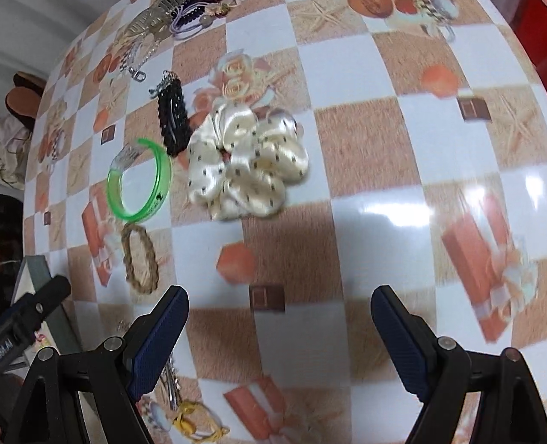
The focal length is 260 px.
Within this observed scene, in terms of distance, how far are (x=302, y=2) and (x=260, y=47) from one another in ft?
0.226

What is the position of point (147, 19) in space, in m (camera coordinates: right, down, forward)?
(-0.154, -0.243, 0.218)

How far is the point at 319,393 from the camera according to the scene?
0.161 meters

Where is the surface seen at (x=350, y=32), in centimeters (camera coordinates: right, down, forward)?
(6.2, -15.6, 16.9)

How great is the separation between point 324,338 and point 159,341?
0.118m

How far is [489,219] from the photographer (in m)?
0.132

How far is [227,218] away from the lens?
7.49 inches

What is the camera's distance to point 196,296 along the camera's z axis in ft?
0.641

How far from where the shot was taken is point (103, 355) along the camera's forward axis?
0.203 feet

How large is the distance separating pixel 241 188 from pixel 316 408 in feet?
0.552

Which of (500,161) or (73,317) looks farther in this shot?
(73,317)

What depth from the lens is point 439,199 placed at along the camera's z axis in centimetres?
14.6

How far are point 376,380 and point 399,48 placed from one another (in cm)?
24.9

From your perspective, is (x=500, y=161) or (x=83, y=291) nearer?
(x=500, y=161)

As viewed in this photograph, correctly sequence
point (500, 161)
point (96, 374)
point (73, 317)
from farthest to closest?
point (73, 317) → point (500, 161) → point (96, 374)

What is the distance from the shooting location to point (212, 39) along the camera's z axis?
0.210m

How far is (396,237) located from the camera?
154 millimetres

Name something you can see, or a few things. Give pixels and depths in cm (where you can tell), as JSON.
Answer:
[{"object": "green bangle", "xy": [139, 182]}, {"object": "scrunchie", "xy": [247, 161], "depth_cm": 12.5}]
